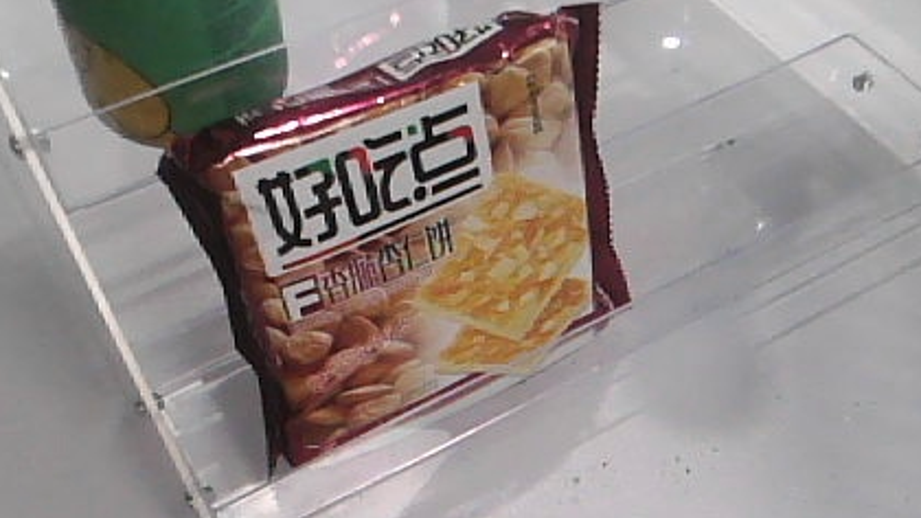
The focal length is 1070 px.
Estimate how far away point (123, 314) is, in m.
0.43
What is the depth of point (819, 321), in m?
0.43
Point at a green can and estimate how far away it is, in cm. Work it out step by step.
Pixel: (154, 14)
Endpoints: (69, 43), (281, 43)
Size in the image = 281 - 69 = 212 px
Physical size ≈ 6.1 cm
Depth = focal length * physical size / size in the image = 1070 * 6.1 / 212 = 30.8 cm
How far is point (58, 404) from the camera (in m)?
0.40
